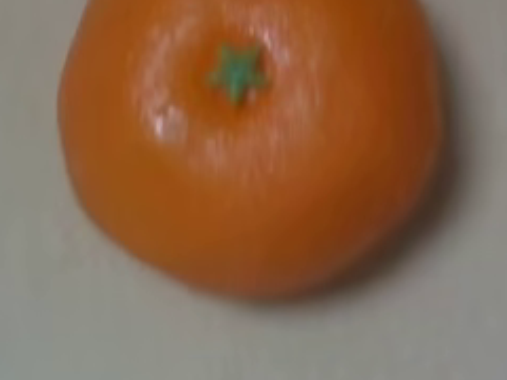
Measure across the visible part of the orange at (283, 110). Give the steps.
True span ~ 7.5 cm
Opposite edges: (79, 29), (432, 170)
Span in pixels = sqrt((432 - 79)**2 + (170 - 29)**2) = 380 px
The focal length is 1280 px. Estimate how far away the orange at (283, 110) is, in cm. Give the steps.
Distance = focal length * true span / span in pixels = 1280 * 7.5 / 380 = 25.3 cm
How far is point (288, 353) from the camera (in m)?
0.293
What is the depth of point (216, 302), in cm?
29.4
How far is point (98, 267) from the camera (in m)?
0.298
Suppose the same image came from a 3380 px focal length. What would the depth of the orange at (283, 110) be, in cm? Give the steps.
Distance = focal length * true span / span in pixels = 3380 * 7.5 / 380 = 66.7 cm
